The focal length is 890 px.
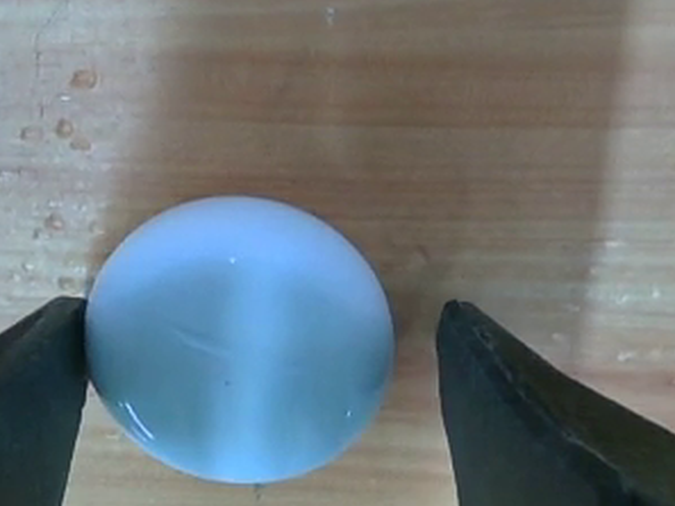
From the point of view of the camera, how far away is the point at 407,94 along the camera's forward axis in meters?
0.134

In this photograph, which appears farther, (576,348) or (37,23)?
(576,348)

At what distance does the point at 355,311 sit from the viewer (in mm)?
140

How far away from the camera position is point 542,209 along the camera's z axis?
0.467 feet

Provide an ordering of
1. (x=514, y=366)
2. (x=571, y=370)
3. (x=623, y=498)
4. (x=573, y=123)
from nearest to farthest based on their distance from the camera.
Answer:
(x=623, y=498) < (x=514, y=366) < (x=573, y=123) < (x=571, y=370)

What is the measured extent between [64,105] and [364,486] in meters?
0.090

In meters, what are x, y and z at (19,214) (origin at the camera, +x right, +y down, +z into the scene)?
(-0.054, -0.007, 0.147)

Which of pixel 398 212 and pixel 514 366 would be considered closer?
pixel 514 366

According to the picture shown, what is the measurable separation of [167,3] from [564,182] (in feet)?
0.220

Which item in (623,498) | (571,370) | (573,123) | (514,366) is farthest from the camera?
(571,370)

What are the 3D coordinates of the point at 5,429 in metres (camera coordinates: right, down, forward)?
(-0.041, 0.022, 0.108)

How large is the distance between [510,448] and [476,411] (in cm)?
1.9

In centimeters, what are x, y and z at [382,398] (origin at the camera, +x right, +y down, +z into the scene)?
(0.8, 2.5, 15.2)

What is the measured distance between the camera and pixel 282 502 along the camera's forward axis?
0.174m

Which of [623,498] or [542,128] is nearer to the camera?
[623,498]

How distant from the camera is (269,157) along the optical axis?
0.459 ft

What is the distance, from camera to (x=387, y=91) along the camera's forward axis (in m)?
0.134

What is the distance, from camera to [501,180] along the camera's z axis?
0.460 ft

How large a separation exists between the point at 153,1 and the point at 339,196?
0.042 m

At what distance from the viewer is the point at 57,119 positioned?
138 mm

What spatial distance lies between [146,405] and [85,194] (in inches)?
1.42

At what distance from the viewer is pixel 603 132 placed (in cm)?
13.6
